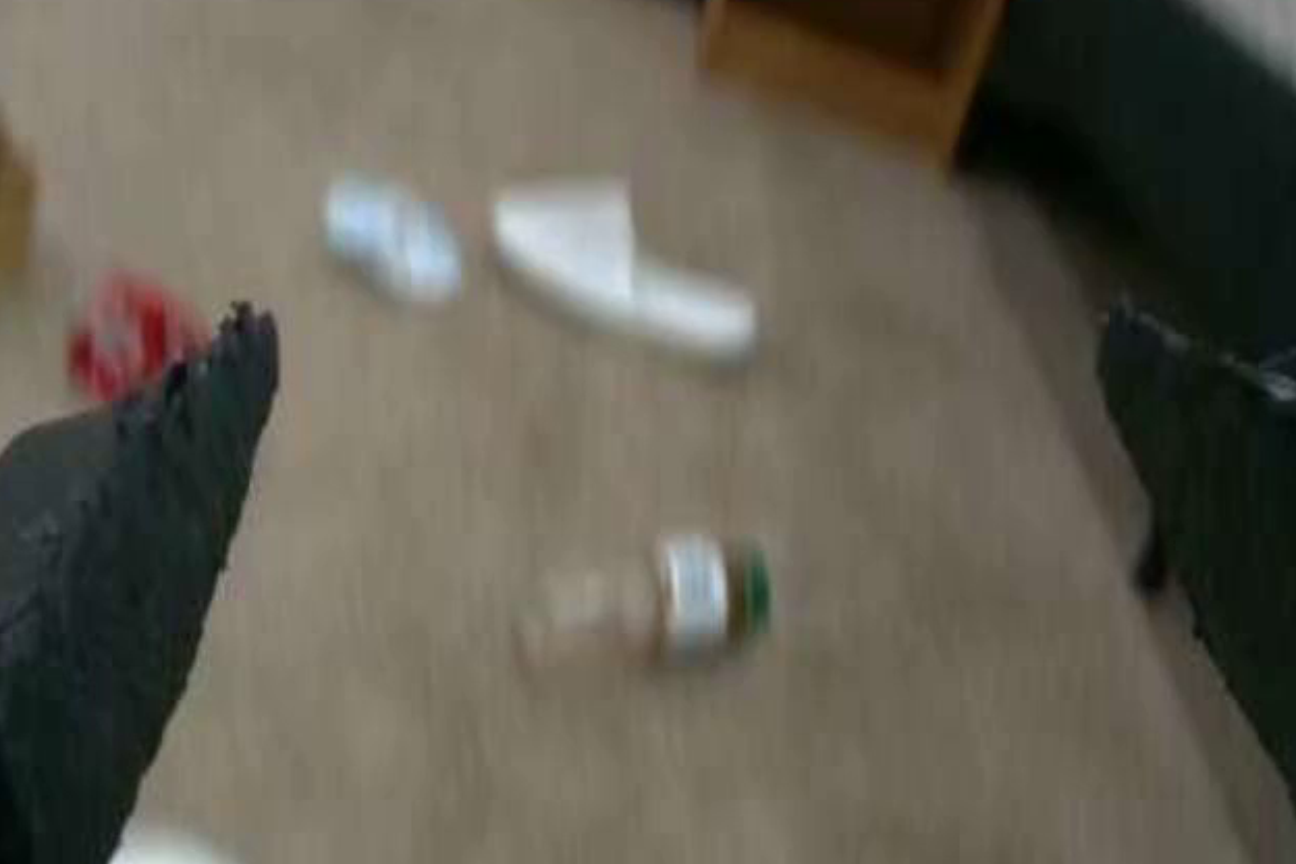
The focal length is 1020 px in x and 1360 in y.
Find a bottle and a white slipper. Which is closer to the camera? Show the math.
Bottle: pixel (696, 603), depth ~ 65.0 cm
White slipper: pixel (565, 233), depth ~ 96.6 cm
Comparison: 65.0 < 96.6
Closer: bottle
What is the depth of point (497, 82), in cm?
129.7
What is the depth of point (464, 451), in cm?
76.5
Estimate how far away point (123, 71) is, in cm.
103.6
